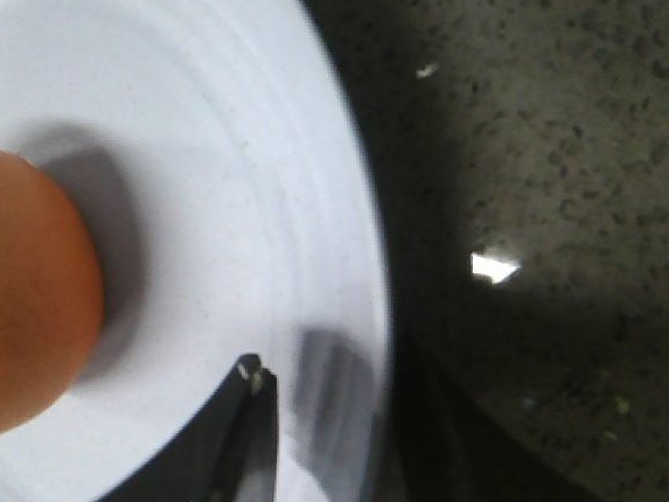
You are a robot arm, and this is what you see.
Depth check: which is nearer the camera, the surface at [167, 134] or the surface at [618, 185]?
[a] the surface at [167, 134] [b] the surface at [618, 185]
Answer:
b
Depth check: which is nearer the camera, the surface at [355, 54] or the surface at [251, 483]?
[a] the surface at [251, 483] [b] the surface at [355, 54]
Answer:
a
How far are the surface at [167, 134] and the surface at [642, 189] from each other?
[a] 10.5 cm [b] 7.1 cm
Answer:
a
Estimate how far from the lens the surface at [525, 399] is.
[a] 19.1 cm [b] 7.4 cm [c] 11.9 cm [d] 30.5 cm
Answer:
c
Estimate the camera's range to the surface at [476, 188].
[a] 11.8 cm [b] 48.1 cm [c] 23.8 cm
Answer:
a
